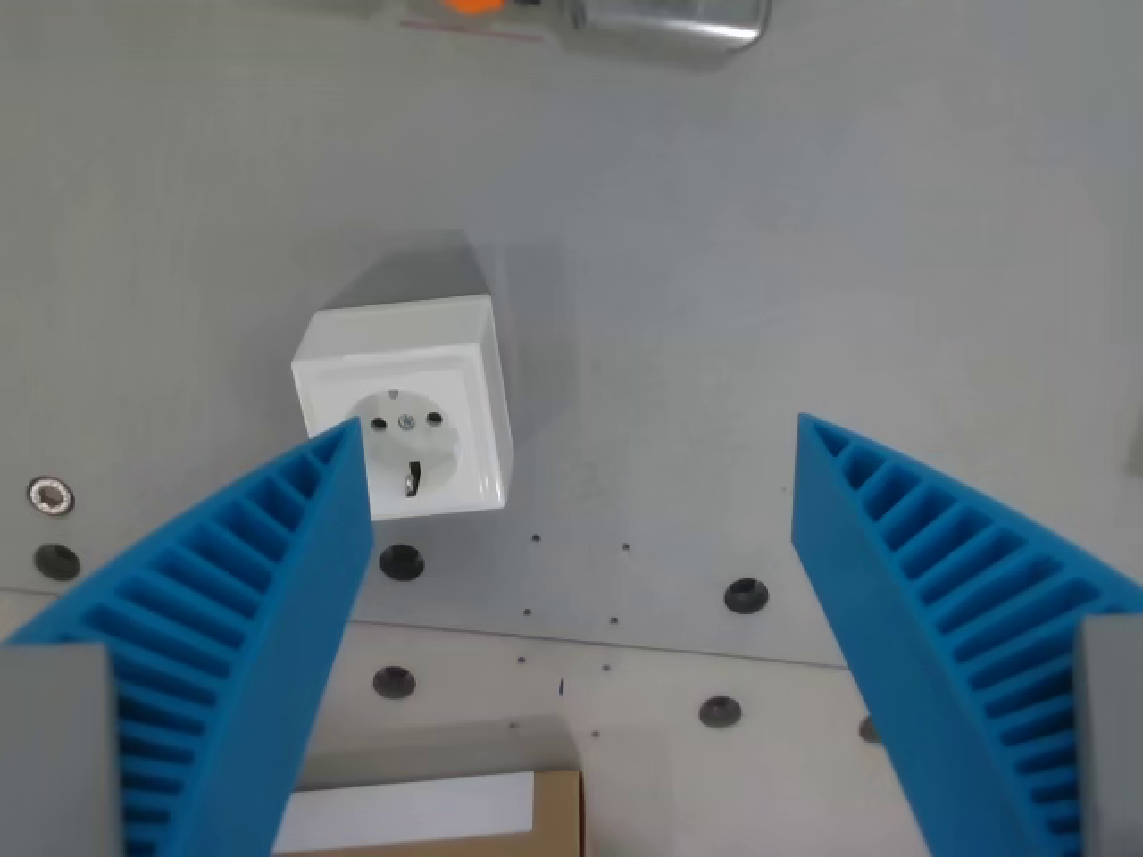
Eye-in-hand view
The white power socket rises 2.0 in from the table.
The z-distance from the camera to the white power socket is 13.5 in.
